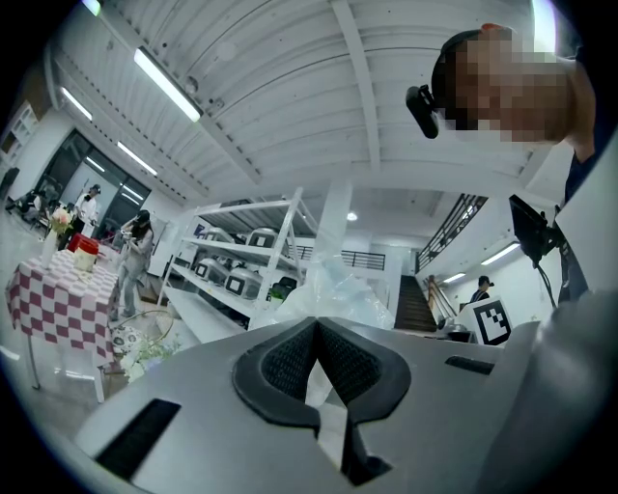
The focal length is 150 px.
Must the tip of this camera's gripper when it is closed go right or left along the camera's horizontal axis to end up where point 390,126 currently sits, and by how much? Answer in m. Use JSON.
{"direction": "right", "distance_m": 0.785}

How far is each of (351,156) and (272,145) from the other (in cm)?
107.9

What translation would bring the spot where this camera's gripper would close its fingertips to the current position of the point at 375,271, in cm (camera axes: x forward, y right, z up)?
(670.9, 298.8, -122.2)

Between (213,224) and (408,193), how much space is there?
654.4cm

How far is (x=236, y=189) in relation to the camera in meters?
2.758

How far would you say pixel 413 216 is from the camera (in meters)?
6.346

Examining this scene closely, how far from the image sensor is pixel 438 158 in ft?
4.145

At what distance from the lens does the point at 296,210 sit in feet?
3.987

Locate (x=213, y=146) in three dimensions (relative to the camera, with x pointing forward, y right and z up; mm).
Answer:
(1847, -1640, 1636)

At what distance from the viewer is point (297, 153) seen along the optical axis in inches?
72.26

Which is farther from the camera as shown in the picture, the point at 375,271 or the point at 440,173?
the point at 375,271

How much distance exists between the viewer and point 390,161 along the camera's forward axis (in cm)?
156.5

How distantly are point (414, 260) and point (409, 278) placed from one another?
1280 mm

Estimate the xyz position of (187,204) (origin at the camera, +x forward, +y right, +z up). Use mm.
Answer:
(3922, -4232, 1401)

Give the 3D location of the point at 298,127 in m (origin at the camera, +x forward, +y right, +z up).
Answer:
(1.457, -0.180, 1.403)

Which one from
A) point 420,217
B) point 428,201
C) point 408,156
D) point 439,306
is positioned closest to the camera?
point 408,156

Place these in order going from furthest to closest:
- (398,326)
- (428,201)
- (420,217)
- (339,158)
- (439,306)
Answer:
(420,217), (428,201), (439,306), (398,326), (339,158)

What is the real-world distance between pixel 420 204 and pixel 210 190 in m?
7.706

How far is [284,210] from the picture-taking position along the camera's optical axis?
1272mm

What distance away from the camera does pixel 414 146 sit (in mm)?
1263

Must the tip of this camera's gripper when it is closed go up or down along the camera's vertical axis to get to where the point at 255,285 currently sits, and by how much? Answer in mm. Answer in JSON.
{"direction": "down", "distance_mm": 316}

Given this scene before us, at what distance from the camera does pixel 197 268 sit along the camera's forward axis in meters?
1.444

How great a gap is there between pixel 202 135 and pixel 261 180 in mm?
1263

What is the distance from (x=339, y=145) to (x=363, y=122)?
1.350 feet

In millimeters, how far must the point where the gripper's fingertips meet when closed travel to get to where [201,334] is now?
1496

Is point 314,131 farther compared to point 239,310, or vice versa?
point 314,131
